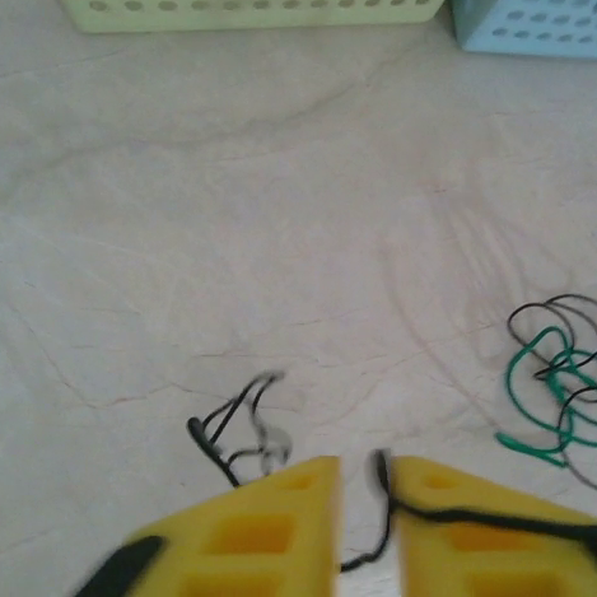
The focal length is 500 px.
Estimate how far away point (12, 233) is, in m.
0.22
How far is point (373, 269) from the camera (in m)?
0.26
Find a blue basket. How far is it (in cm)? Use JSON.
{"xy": [541, 21], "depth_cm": 26.9}
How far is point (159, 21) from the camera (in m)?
0.24
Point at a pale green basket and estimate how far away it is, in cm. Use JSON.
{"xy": [97, 8], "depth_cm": 22.4}
